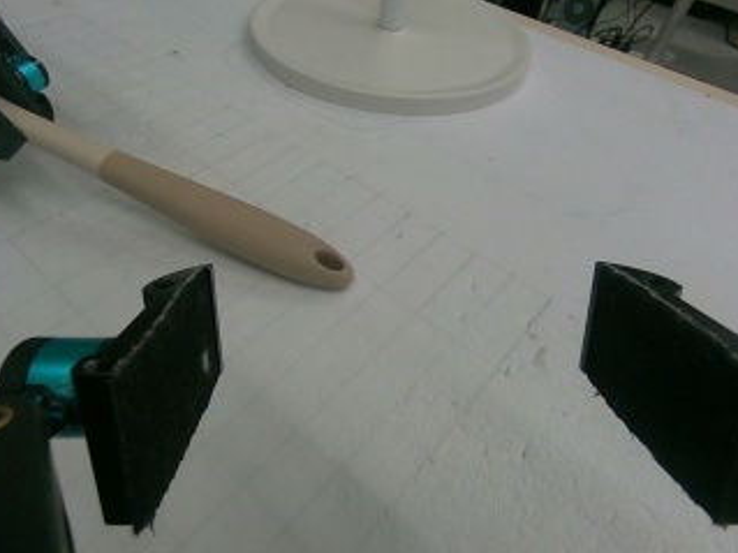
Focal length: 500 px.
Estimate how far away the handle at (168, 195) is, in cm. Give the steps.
True size ≈ 16.1 cm
Edges: (17, 127), (352, 279)
Size in pixels = √((352 - 17)² + (279 - 127)²) = 368 px
Depth = focal length · true size / size in pixels = 500 · 16.1 / 368 = 21.9 cm
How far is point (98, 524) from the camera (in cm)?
14.9
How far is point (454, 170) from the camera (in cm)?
27.7
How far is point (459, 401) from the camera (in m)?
0.184
